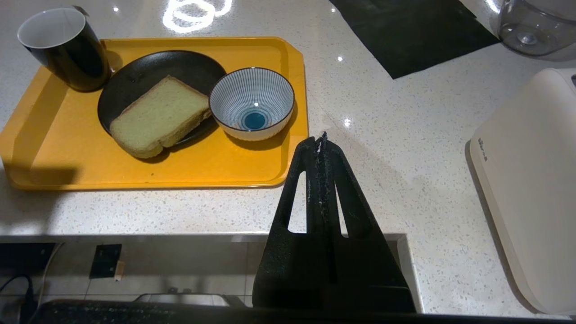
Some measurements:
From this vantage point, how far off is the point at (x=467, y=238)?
About 36.2 centimetres.
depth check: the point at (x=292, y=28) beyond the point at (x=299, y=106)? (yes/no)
Yes.
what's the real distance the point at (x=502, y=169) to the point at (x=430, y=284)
About 16.1 centimetres.
